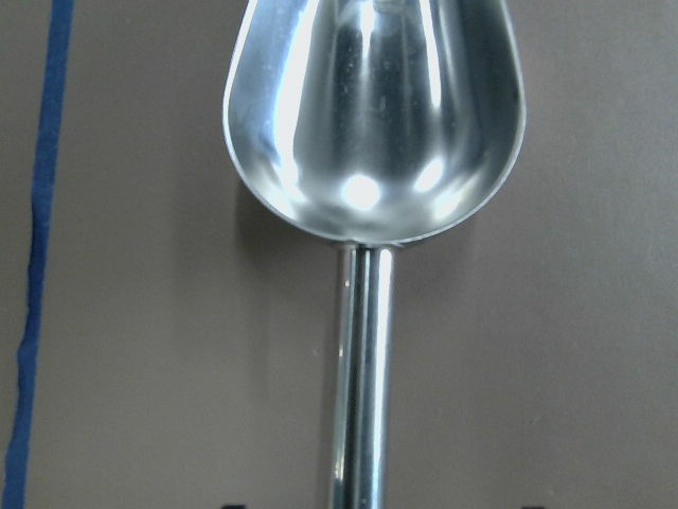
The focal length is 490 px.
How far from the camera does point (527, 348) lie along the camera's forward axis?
19.7 cm

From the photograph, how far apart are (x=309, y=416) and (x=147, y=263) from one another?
0.09 m

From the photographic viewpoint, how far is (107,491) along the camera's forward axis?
205mm

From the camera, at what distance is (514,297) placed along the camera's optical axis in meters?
0.20

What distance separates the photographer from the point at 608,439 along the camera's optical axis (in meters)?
0.20

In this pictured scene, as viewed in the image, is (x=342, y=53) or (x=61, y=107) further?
(x=61, y=107)

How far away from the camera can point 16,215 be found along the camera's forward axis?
0.21 m

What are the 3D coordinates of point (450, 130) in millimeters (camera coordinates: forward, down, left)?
(177, -44, -40)

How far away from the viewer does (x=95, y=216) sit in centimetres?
20.7

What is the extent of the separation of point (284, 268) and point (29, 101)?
132mm

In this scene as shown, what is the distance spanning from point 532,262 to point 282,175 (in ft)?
0.35

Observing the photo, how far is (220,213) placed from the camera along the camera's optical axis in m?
0.20

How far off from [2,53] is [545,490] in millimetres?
292

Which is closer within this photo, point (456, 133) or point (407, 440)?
point (456, 133)

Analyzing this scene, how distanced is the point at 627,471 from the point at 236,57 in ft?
0.71

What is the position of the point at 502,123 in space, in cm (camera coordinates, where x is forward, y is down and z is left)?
(16.3, -4.3, -5.4)

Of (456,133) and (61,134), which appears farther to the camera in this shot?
(61,134)

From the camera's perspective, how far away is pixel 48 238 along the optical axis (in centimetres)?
20.8

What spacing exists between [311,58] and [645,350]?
0.17 m

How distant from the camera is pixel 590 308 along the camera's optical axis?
0.20 m

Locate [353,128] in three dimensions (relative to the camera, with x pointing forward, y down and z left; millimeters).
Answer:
(185, -47, -5)
